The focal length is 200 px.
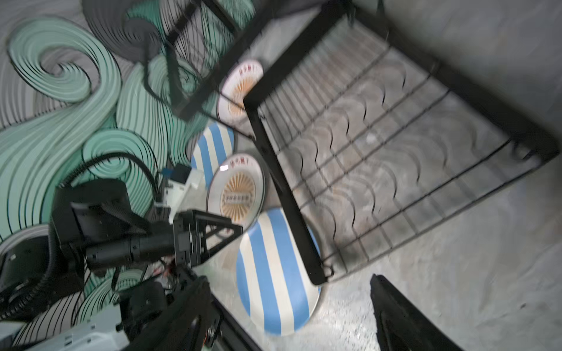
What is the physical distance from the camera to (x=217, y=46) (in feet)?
2.334

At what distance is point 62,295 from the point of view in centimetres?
25.7

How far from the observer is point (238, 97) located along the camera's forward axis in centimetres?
60.3

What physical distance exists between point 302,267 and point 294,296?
4.9cm

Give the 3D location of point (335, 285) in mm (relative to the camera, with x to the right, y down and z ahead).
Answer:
(87, 163, 313)

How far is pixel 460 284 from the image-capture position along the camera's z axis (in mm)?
228

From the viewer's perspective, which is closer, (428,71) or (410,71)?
(428,71)

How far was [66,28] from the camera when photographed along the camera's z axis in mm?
466

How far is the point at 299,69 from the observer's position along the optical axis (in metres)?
0.469

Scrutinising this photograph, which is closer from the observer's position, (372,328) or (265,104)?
(372,328)

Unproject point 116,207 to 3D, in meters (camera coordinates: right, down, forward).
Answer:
(-0.210, 0.038, 0.263)

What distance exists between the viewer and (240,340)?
0.396 metres

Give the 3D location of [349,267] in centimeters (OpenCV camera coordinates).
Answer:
(10.7, 13.3, 30.5)

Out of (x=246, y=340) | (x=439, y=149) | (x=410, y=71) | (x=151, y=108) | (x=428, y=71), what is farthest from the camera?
(x=151, y=108)

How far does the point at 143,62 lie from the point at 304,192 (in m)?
0.581

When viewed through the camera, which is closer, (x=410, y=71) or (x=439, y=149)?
(x=439, y=149)

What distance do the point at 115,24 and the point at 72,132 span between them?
27.9cm

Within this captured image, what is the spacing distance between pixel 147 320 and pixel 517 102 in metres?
0.397

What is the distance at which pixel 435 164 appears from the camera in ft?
0.874

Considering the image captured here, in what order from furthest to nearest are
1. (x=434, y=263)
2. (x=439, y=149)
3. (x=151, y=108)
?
(x=151, y=108) > (x=439, y=149) > (x=434, y=263)

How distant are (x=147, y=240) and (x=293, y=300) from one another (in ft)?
0.822

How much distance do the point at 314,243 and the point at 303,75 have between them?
346mm

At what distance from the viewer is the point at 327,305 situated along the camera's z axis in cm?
31.3
